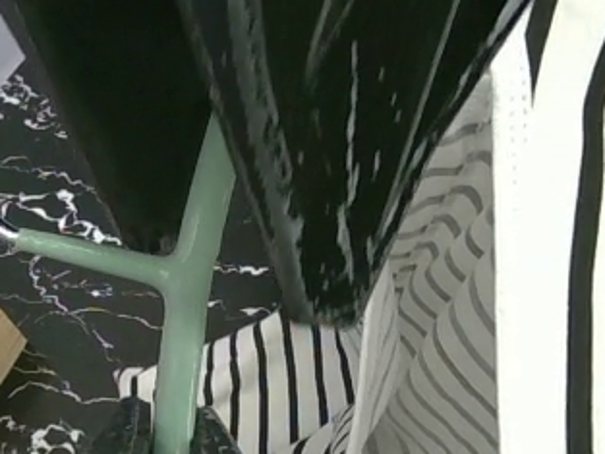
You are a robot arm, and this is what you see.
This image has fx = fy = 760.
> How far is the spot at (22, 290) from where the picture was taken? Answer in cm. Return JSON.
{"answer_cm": 63.6}
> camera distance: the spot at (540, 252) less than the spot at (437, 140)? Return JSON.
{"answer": false}
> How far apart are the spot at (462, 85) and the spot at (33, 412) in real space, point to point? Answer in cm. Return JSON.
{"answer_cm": 52.4}
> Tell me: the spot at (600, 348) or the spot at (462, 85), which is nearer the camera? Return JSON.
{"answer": "spot at (462, 85)"}
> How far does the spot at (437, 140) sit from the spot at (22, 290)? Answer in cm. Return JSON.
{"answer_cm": 59.1}
